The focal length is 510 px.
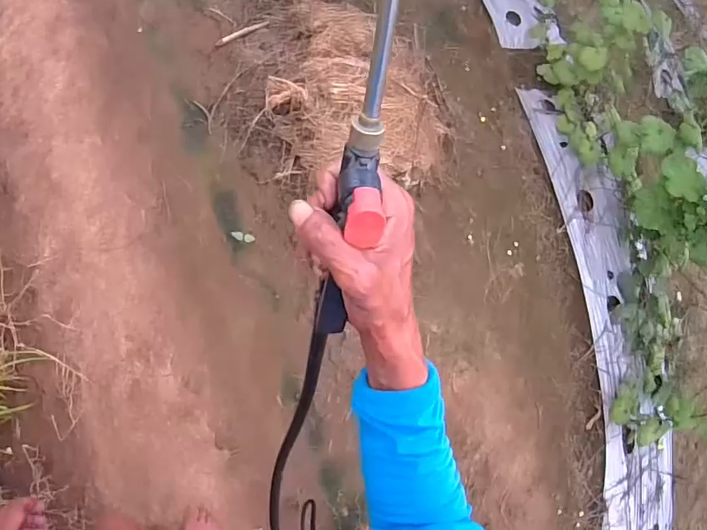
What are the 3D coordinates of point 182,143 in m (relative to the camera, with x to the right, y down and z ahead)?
(-0.615, -0.454, 1.745)

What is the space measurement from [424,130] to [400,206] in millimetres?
1506

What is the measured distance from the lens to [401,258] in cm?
32.7

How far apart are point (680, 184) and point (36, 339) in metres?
2.206

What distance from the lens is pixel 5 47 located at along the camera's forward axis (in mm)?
1487

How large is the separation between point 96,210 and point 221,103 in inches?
26.89

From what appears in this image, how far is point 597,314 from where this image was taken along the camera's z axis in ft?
6.531

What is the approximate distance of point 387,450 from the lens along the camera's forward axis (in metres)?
0.379

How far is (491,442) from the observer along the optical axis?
1.667 m

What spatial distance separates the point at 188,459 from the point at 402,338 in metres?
1.133

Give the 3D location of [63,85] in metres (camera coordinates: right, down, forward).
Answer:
(-0.970, -0.640, 1.456)

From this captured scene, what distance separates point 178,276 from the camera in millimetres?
1582

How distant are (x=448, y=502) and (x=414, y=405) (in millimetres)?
104

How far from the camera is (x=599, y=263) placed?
2071 mm

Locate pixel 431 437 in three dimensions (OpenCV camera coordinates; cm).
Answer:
(6.6, 13.2, 37.6)

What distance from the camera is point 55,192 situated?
4.438 feet

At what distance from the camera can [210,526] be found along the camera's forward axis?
3.914ft
